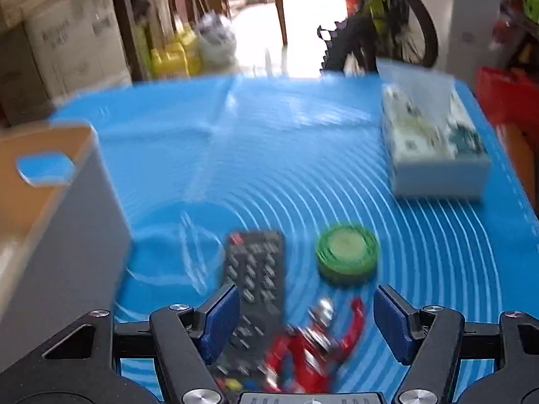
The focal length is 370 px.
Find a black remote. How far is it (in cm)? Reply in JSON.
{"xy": [255, 281], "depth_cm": 25.9}
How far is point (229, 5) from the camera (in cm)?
185.5
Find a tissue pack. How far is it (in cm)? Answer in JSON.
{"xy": [433, 143], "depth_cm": 30.9}
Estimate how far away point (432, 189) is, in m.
0.324
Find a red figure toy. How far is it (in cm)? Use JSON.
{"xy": [310, 352], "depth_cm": 20.7}
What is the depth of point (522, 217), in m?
0.313
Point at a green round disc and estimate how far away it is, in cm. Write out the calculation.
Position in the image: (347, 252)
Opposite edges: (315, 255), (378, 255)
Span in pixels = 378 - 315 = 63 px
Real span ≈ 4.7 cm
Depth = focal length · real span / span in pixels = 370 · 4.7 / 63 = 27.6 cm
